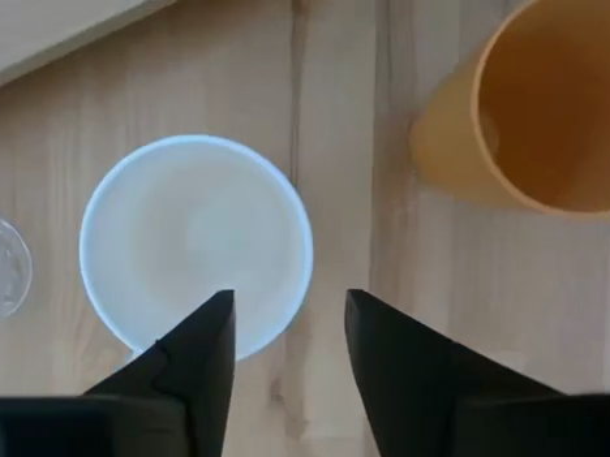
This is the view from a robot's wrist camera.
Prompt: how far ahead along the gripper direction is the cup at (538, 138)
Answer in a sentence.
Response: Along the tool axis, the cup at (538, 138) sits beyond the tool tip by 4.5 inches.

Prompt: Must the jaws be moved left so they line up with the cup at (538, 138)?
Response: no

